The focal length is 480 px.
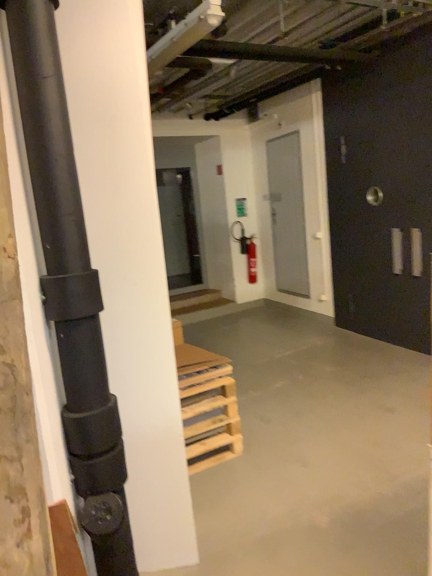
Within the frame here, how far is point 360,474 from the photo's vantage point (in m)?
2.72

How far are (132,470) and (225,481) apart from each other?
89 cm

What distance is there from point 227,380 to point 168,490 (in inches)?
38.6

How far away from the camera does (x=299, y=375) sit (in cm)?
432

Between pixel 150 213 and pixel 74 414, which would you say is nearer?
pixel 74 414

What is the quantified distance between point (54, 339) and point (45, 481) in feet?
1.47

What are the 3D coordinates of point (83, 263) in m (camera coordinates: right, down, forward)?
(-0.45, -0.06, 1.62)

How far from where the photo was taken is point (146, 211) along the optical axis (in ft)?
6.26

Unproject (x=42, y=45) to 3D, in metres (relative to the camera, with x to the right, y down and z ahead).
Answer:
(-0.54, -0.74, 1.49)

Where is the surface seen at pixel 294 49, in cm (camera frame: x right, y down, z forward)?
(66, -193, 398)

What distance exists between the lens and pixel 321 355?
480 centimetres

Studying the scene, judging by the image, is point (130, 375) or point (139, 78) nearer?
point (139, 78)

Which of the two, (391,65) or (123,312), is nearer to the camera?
(123,312)

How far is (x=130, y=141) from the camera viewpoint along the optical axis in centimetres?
183

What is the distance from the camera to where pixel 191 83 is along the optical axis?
16.0 ft

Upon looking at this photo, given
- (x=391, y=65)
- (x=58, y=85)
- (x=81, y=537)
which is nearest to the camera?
(x=58, y=85)

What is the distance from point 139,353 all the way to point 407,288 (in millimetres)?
3414

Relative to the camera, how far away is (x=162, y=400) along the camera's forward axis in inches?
80.4

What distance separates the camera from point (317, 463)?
288 centimetres

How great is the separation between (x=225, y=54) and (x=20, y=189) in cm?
288

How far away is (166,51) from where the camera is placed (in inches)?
128

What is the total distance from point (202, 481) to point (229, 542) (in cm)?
55

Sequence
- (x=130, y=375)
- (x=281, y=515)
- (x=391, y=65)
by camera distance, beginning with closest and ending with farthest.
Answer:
(x=130, y=375)
(x=281, y=515)
(x=391, y=65)
